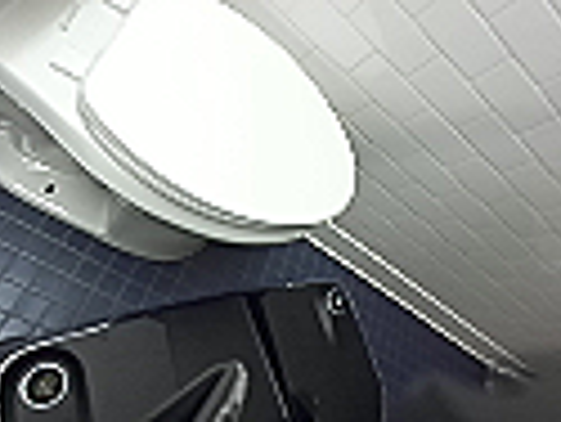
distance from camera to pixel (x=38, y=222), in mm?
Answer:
Close to 847 millimeters.
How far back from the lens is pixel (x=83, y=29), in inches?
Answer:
Roughly 21.6 inches from the viewpoint.
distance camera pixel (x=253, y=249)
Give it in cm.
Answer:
It's 112.6 centimeters away.
